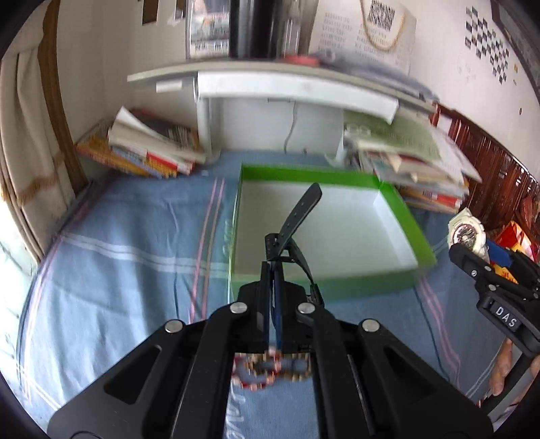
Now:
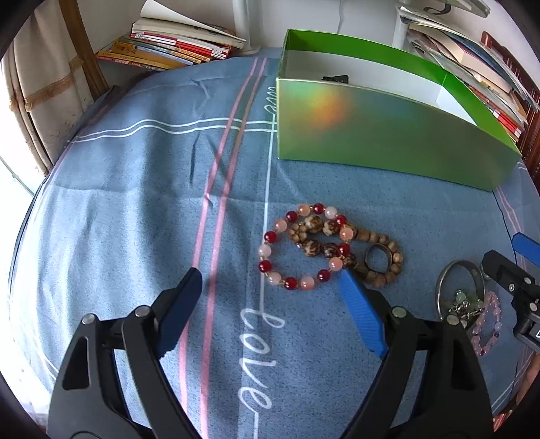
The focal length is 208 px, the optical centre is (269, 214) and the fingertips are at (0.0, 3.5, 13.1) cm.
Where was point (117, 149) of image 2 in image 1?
[111, 271]
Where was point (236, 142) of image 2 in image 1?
[204, 288]
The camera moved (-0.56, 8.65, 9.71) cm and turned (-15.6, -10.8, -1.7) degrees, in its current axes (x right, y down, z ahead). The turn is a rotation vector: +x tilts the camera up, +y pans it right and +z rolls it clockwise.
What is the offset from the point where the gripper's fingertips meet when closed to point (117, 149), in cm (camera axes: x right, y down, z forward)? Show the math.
In image 1: (111, 271)
Lens distortion: too large to triangulate
Depth ≈ 19.8 cm
Right of the camera ≈ -18.8 cm
Down from the camera ≈ -8.0 cm
From the fingertips = (right, down, depth) - fingertips = (-18.8, -8.0, 19.8) - (0.0, 3.5, 13.1) = (-18.8, -11.5, 6.7) cm
Is that point where the fingertips would close? no
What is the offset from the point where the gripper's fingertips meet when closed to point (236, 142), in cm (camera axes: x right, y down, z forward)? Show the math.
In image 1: (204, 288)
Lens distortion: too large to triangulate
Depth ≈ 18.2 cm
Right of the camera ≈ -3.1 cm
Down from the camera ≈ -6.6 cm
From the fingertips = (right, down, depth) - fingertips = (-3.1, -6.6, 18.2) - (0.0, 3.5, 13.1) = (-3.1, -10.1, 5.1) cm
Is that point where the fingertips would close? no
